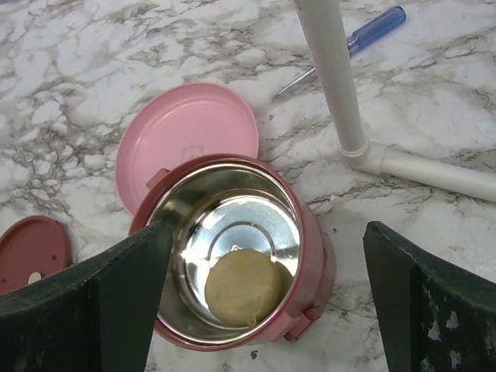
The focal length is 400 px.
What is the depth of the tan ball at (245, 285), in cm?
29.5
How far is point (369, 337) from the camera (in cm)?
38.7
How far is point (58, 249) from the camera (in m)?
0.52
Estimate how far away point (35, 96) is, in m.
0.64
